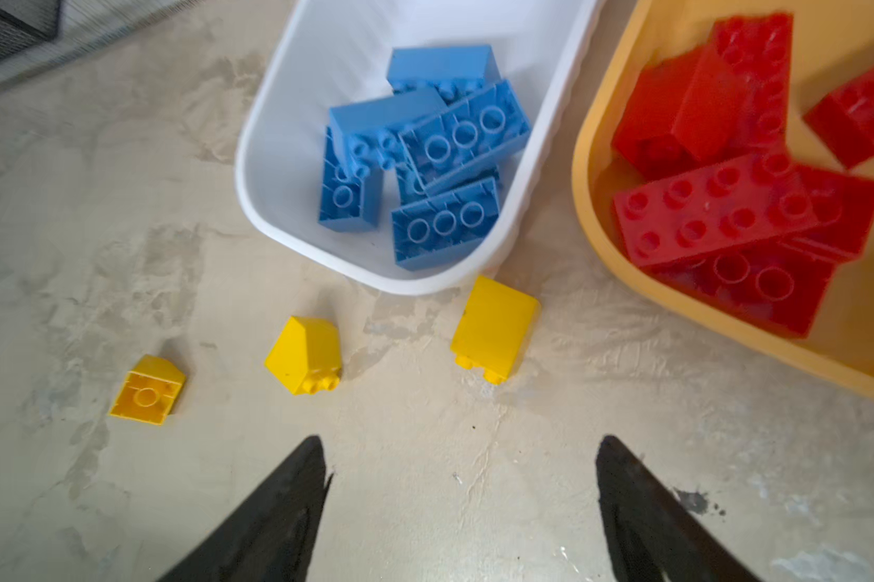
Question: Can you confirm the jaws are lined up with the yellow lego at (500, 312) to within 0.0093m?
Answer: no

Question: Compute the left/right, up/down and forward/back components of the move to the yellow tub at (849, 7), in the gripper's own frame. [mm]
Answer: 195mm to the right, 115mm up, 146mm forward

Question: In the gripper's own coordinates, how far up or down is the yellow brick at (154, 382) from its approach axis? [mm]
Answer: 94mm down

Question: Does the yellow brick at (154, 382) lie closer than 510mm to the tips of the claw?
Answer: yes

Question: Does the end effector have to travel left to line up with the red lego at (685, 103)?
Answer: no

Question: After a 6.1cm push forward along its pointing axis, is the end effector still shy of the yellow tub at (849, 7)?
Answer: yes

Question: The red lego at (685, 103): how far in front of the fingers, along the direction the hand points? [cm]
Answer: 8.9cm

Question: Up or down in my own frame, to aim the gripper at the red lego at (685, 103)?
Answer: up

